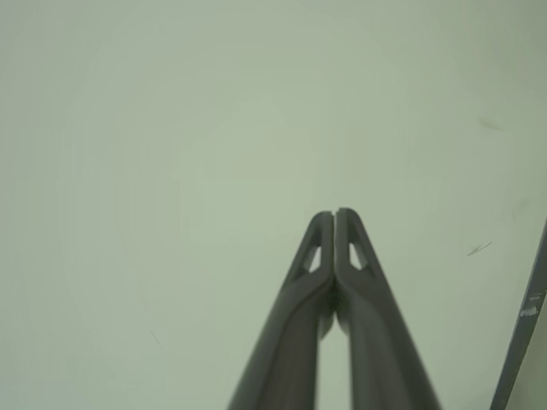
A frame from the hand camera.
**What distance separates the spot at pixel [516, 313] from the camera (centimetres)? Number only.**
77.2

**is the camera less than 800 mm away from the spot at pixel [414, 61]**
yes

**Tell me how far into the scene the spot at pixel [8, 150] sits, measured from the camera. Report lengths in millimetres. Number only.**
506

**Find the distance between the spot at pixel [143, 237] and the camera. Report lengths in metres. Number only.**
0.591

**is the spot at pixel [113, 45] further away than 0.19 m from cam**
yes

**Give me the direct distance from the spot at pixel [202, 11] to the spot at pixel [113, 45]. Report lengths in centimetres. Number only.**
10.6

